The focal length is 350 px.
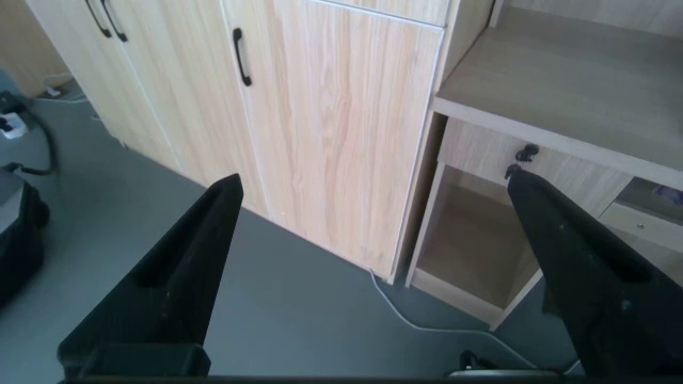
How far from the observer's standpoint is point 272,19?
623 millimetres

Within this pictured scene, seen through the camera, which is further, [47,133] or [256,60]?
[47,133]

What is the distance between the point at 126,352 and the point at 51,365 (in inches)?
48.20

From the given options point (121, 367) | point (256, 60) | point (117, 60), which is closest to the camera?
point (121, 367)

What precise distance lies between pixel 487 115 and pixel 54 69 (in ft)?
6.269

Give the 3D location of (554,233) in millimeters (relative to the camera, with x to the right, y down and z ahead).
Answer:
(62, 9, 102)

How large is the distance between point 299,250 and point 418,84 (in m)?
0.742

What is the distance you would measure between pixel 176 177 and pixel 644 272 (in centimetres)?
145.2

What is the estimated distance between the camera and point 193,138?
1.039 m

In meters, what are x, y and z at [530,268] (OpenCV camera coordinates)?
(0.452, 0.160, 0.831)

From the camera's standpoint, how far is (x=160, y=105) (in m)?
1.004

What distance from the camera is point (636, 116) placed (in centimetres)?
54.8

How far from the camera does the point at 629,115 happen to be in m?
0.550

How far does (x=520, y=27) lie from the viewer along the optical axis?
736 mm

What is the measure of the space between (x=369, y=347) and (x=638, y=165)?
2.490 ft

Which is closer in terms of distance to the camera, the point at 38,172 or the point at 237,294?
the point at 237,294

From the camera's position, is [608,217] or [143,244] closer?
[608,217]

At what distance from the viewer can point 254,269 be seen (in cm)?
112.1

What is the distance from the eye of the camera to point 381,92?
618 millimetres

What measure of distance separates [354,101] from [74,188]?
4.065ft

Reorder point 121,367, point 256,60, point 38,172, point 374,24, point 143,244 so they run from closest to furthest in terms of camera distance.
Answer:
point 121,367 → point 374,24 → point 256,60 → point 143,244 → point 38,172

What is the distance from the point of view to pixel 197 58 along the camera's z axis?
31.03 inches

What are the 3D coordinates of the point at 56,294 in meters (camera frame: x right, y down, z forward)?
(-0.884, 0.288, 1.064)
